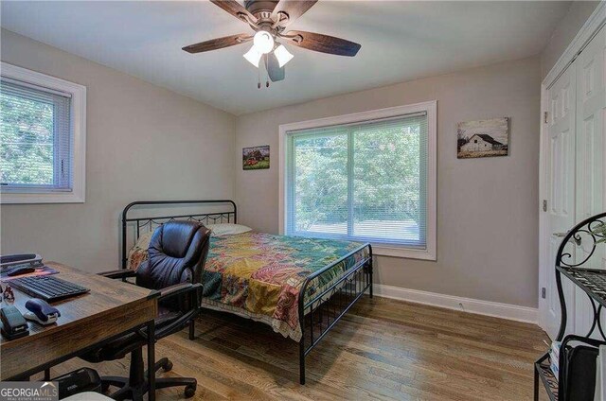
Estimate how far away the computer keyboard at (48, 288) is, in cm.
119.6
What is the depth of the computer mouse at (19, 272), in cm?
146.9
